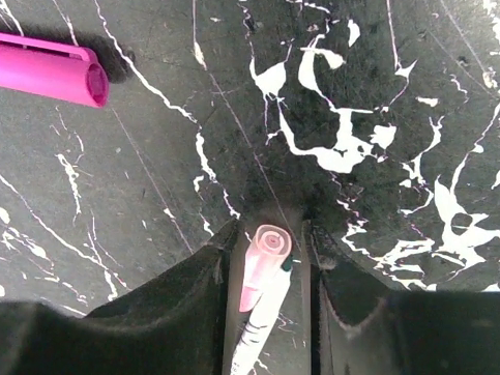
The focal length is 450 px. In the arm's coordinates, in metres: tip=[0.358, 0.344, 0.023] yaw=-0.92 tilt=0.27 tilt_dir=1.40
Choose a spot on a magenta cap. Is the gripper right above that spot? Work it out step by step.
Magenta cap: pixel (45, 67)
Where the gripper would land: (270, 228)
Gap right in the image ≈ -0.056 m
Gap up in the image ≈ 0.057 m
Image right, in the arm's axes = (cos(yaw), sin(yaw)) = (cos(-0.92), sin(-0.92)) = (0.606, -0.796)
Image up, in the arm's axes = (-sin(yaw), cos(yaw)) = (0.796, 0.606)
Move = gap right × image right + gap up × image up = -0.056 × (0.606, -0.796) + 0.057 × (0.796, 0.606) = (0.011, 0.079) m
Target = tip + move = (0.358, 0.344) + (0.011, 0.079) = (0.369, 0.423) m
Length of the move = √(0.011² + 0.079²) = 0.080 m
Lined up (within 0.02 m)? 0.080 ≥ 0.02, so no
